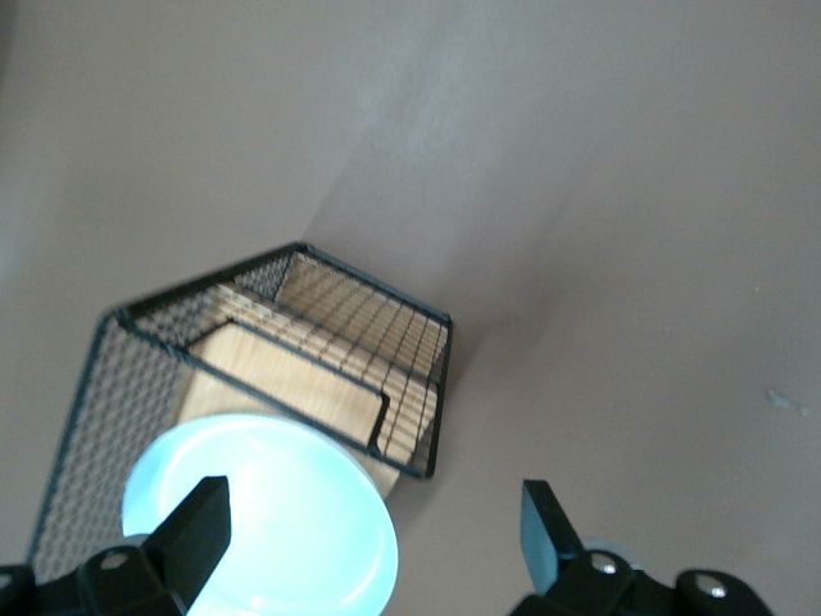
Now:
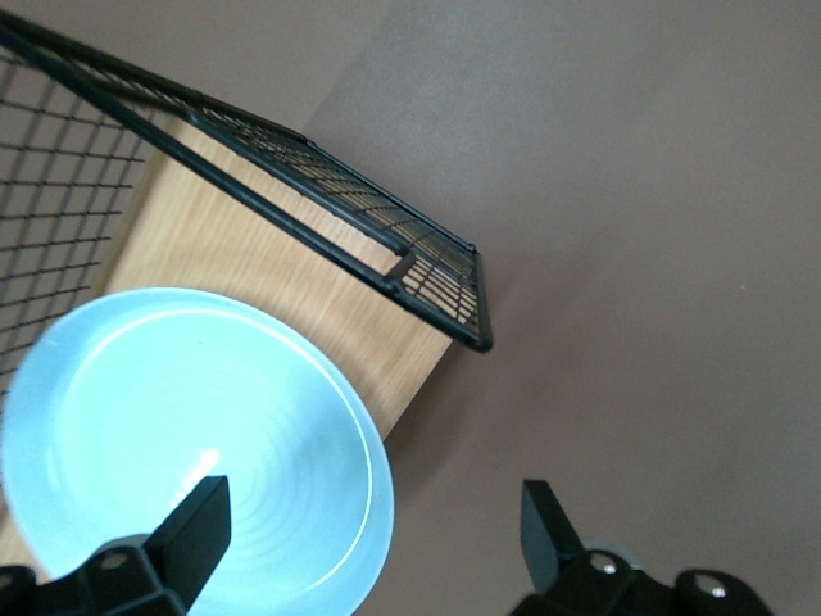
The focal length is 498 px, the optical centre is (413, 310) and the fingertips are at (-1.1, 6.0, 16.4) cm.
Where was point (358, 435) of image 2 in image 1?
[366, 493]
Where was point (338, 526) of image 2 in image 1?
[357, 558]
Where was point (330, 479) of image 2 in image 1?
[350, 525]
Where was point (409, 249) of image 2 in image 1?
[388, 385]
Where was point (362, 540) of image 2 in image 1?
[376, 566]
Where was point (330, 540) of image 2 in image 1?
[353, 569]
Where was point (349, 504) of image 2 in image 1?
[364, 541]
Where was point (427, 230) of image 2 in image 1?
[408, 319]
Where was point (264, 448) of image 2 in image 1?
[300, 510]
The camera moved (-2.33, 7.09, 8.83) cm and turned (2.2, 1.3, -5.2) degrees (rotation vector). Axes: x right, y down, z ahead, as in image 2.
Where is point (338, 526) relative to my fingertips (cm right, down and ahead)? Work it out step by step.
In image 1: (357, 558)
Lens distortion: small
With the camera's turn undone = (357, 558) rotated by (-2.2, -1.3, 5.2) degrees = (321, 576)
Shift in y = 576 − 526 = 50 px
Pixels from centre = 576 − 310 = 266 px
Depth = (focal length × move down − pixels from centre × move ahead) / shift = (498 × 7.09 − 266 × 8.83) / 50 = (3530.82 − 2348.78) / 50 = 1182.04 / 50 = 23.6 cm
Right of the camera = (x − centre x) × depth / focal length = (338 − 413) × 23.6 / 498 = -3.6 cm
Down from the camera = (y − centre y) × depth / focal length = (526 − 310) × 23.6 / 498 = 10.2 cm
Offset = (right, down, depth) − fingertips = (-3.6, 10.2, 23.6) − (-1.1, 6.0, 16.4) = (-2.5, 4.2, 7.2) cm
Between the fingers? no
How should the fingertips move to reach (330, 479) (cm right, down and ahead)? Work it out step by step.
In image 1: (350, 525)
Lens distortion: small
With the camera's turn undone = (350, 525) rotated by (-2.2, -1.3, 5.2) degrees = (317, 542)
Shift in y = 542 − 479 = 63 px
Pixels from centre = 542 − 310 = 232 px
Depth = (focal length × move down − pixels from centre × move ahead) / shift = (498 × 7.09 − 232 × 8.83) / 63 = (3530.82 − 2048.56) / 63 = 1482.26 / 63 = 23.5 cm
Right of the camera = (x − centre x) × depth / focal length = (330 − 413) × 23.5 / 498 = -3.9 cm
Down from the camera = (y − centre y) × depth / focal length = (479 − 310) × 23.5 / 498 = 8.0 cm
Offset = (right, down, depth) − fingertips = (-3.9, 8.0, 23.5) − (-1.1, 6.0, 16.4) = (-2.8, 2.0, 7.1) cm
Between the fingers? no
